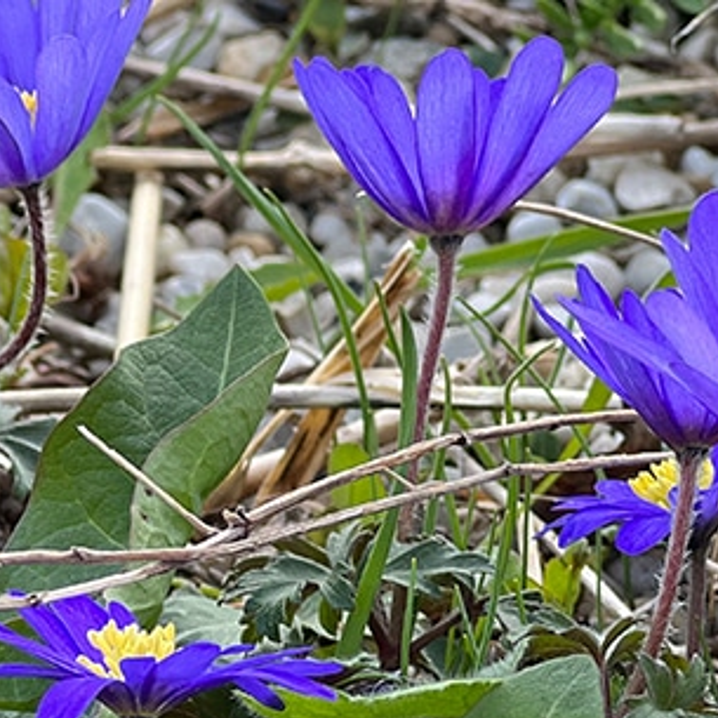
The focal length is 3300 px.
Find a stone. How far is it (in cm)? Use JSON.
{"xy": [650, 187], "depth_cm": 44.3}
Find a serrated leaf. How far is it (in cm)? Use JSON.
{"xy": [156, 434], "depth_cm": 29.9}
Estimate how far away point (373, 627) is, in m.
0.28
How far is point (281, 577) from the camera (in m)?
0.28
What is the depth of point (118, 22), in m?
0.29
